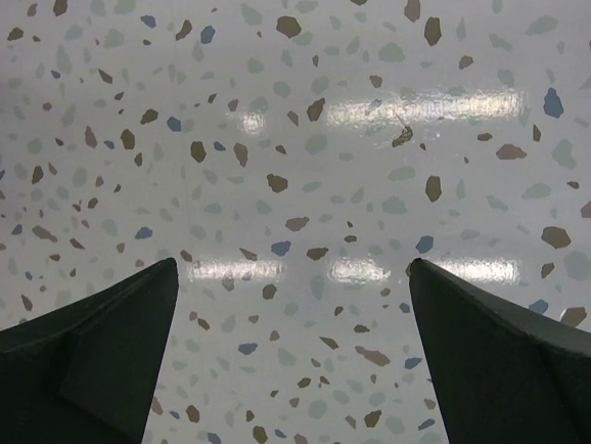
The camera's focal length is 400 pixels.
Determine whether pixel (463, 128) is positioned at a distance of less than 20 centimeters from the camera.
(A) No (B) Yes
(A)
